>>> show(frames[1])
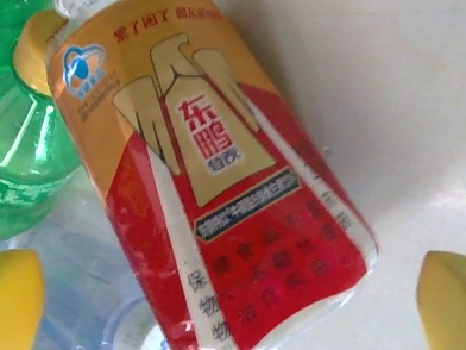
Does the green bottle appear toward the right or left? Left
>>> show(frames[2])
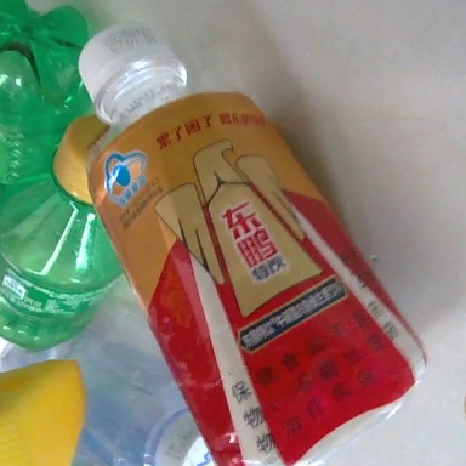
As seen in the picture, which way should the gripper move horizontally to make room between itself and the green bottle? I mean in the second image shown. Right
